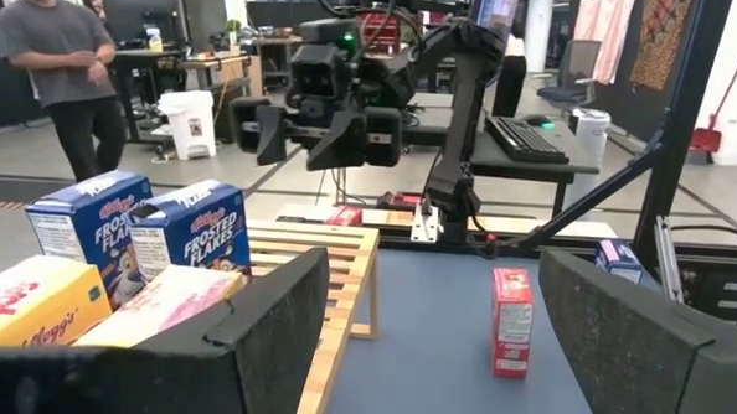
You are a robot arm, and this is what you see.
**Would the red box at (513, 298) be to the left of the fingers in this picture?**
No.

**in this photo, which way does the red box at (513, 298) have to slide to end up at the blue cereal box at (187, 222): right or left?**
Left.

**Which way along the image's horizontal axis does the blue cereal box at (187, 222) need to go to meet the yellow box at (52, 294)? Reply with left or right.**
Left.

**To bring the yellow box at (52, 294) over to the blue cereal box at (187, 222), does the robot need to move it down or up in the image?**
Up.

**To reach the red box at (513, 298) in this image, which way should the blue cereal box at (187, 222) go vertically?**
Down.

**What is the depth of the red box at (513, 298) relative to the blue cereal box at (187, 222), as seen from the camera: farther or closer?**
Farther.

**Seen from the camera, does the red box at (513, 298) appear closer or farther than the yellow box at (52, 294)?**
Farther.

